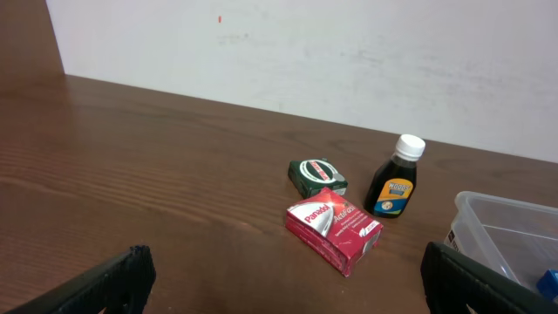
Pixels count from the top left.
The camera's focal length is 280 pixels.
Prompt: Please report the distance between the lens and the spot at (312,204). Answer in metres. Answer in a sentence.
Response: By my estimate, the spot at (312,204) is 0.325 meters from the camera.

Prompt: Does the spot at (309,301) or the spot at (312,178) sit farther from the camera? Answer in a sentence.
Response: Comparing the spot at (312,178) and the spot at (309,301), the more distant object is the spot at (312,178).

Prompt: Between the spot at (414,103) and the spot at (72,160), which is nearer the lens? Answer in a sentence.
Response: Depth-wise, of the spot at (72,160) and the spot at (414,103), the nearer is the spot at (72,160).

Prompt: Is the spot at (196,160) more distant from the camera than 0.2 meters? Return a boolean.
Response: True

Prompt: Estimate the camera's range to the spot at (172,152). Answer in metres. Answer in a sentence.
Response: Along the camera's viewing axis, the spot at (172,152) is 0.435 meters out.

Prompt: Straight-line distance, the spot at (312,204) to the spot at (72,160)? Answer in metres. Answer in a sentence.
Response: The spot at (312,204) and the spot at (72,160) sit about 0.329 meters from each other.

